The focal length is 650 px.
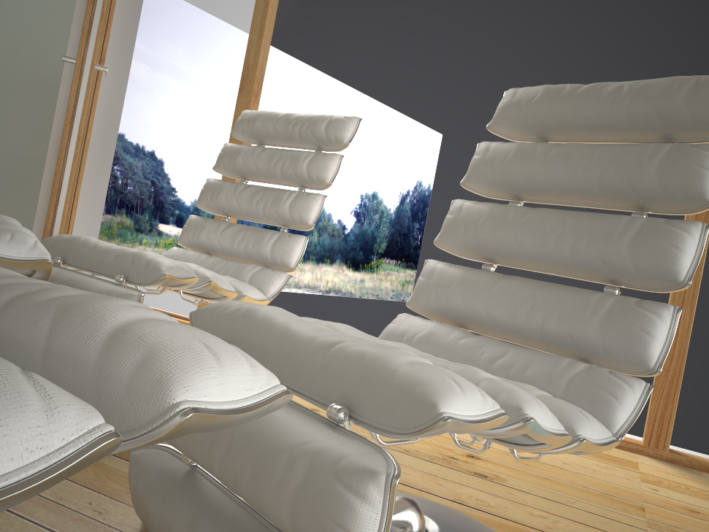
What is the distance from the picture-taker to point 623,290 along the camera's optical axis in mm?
2294

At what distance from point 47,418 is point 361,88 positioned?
8.25ft

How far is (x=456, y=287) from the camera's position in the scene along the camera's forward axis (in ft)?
4.40

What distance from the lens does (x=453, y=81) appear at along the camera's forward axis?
2553mm

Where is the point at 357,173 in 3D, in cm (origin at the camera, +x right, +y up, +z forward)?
(1, 39, 269)

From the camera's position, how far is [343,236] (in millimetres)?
2702

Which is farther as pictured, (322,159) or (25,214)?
(25,214)

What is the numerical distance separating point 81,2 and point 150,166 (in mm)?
15604

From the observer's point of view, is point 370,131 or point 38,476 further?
point 370,131

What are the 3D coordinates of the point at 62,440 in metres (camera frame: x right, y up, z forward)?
(-0.15, -0.09, 0.33)

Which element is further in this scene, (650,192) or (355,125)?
(355,125)

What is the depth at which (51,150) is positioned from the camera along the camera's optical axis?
316cm

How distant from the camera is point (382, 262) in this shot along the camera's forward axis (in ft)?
8.64

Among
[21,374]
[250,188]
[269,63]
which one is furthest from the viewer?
[269,63]

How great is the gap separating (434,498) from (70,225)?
2.57 meters

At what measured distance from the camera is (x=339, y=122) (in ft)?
7.40

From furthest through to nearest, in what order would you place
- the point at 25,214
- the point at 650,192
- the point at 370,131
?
the point at 25,214 → the point at 370,131 → the point at 650,192

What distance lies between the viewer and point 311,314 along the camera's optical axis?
274 cm

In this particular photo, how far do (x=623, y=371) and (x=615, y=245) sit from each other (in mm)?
221

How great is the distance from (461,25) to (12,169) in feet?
7.53

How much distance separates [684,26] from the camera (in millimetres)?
2252

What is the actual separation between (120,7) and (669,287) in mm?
3202

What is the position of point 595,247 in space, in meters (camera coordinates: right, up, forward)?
(0.44, 0.04, 1.19)
